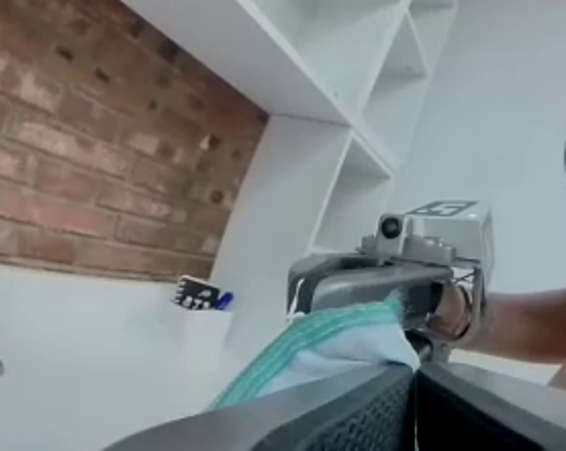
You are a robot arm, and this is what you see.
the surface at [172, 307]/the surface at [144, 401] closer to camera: the surface at [144, 401]
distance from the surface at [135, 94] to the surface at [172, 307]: 0.399 m
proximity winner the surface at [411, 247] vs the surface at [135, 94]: the surface at [411, 247]
